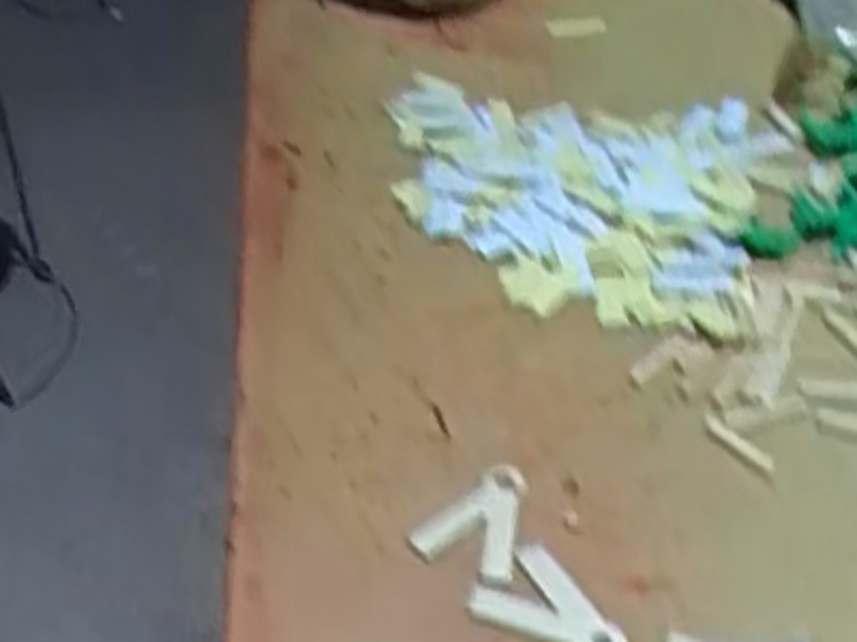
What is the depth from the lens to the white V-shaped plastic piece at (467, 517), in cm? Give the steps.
Edge pixels: (500, 464), (500, 586)
Actual size across the line of sight ≈ 3.8 cm
Apparent size = 586 - 464 = 122 px
Focal length ≈ 1250 px
Distance from the camera = focal length · actual size / apparent size = 1250 · 3.8 / 122 = 38.9 cm
